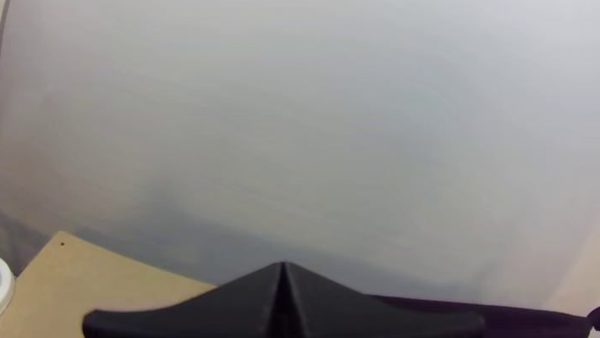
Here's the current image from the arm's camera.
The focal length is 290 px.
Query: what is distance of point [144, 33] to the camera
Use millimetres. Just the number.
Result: 379
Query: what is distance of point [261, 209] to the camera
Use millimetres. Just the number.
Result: 498
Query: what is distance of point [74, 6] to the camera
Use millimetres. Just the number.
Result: 338
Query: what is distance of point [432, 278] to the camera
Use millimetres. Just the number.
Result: 599
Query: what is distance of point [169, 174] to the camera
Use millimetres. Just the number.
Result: 460
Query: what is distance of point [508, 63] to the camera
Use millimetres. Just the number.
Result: 440
